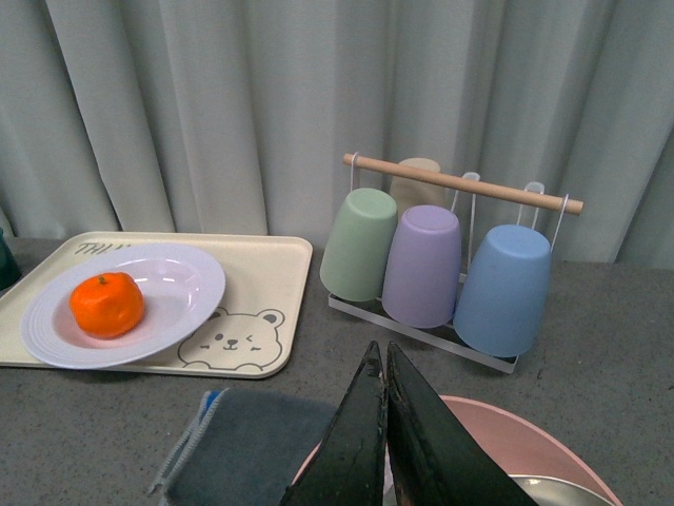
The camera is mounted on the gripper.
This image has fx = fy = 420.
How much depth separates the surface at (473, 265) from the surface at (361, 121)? around 16 cm
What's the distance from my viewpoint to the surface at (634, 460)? around 36 cm
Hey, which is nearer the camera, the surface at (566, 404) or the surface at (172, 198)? the surface at (566, 404)
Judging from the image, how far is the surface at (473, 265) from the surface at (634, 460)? around 22 cm
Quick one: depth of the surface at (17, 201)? around 67 cm
